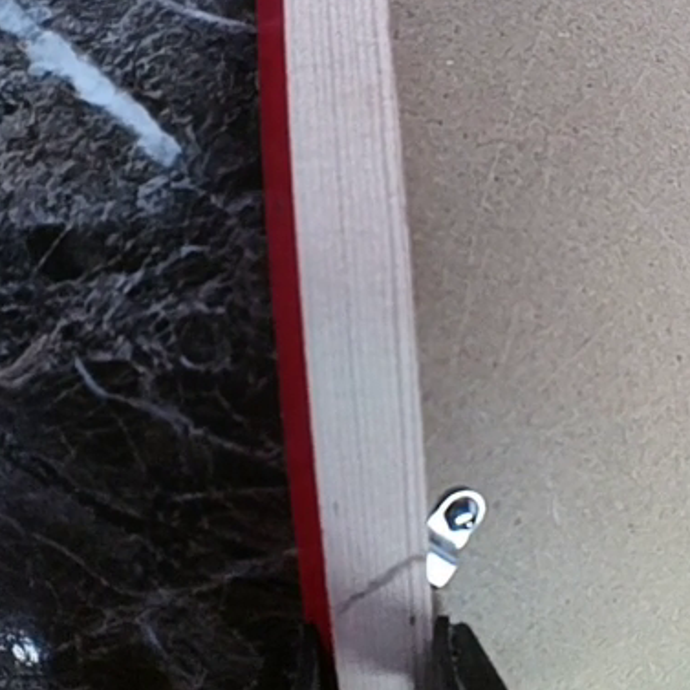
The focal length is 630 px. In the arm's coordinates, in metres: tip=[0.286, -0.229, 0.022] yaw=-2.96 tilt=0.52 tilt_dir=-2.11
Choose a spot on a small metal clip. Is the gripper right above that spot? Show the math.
Small metal clip: pixel (458, 513)
Where the gripper would land: (378, 651)
Error right in the picture ≈ 0.019 m
Error up in the picture ≈ 0.019 m
Picture right, in the arm's axes = (cos(yaw), sin(yaw)) = (cos(-2.96), sin(-2.96)) = (-0.984, -0.181)
Picture up, in the arm's axes = (-sin(yaw), cos(yaw)) = (0.181, -0.984)
Move = error right × picture right + error up × picture up = 0.019 × (-0.984, -0.181) + 0.019 × (0.181, -0.984) = (-0.015, -0.022) m
Target = tip + move = (0.286, -0.229) + (-0.015, -0.022) = (0.271, -0.251) m
Distance to move = √((-0.015)² + (-0.022)²) = 0.027 m
Lined up (within 0.02 m)? 0.027 ≥ 0.02, so no
